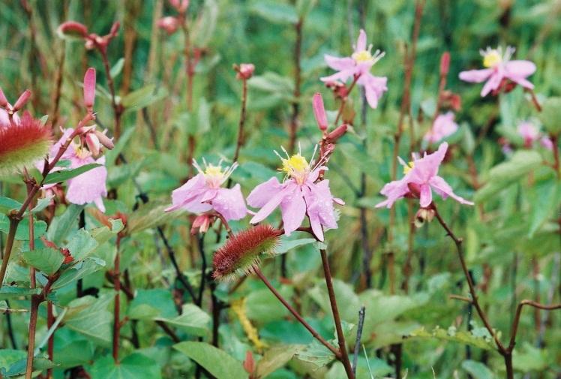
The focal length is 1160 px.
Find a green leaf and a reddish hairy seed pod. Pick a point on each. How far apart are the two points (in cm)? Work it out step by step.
Green leaf: pixel (69, 173), depth ≈ 71.7 cm
Reddish hairy seed pod: pixel (244, 251), depth ≈ 73.0 cm
Offset in the image plane ≈ 11.9 cm
Depth offset = 73.0 − 71.7 = 1.3 cm
Straight-line distance = √(offset in the image plane² + depth offset²) = √(11.9² + 1.3²) = 12.0 cm
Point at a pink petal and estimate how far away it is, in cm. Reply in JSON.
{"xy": [293, 210], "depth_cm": 74.3}
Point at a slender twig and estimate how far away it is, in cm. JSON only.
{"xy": [297, 314], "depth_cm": 79.6}
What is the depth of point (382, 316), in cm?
102.2
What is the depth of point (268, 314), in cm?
105.5
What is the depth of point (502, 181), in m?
1.069
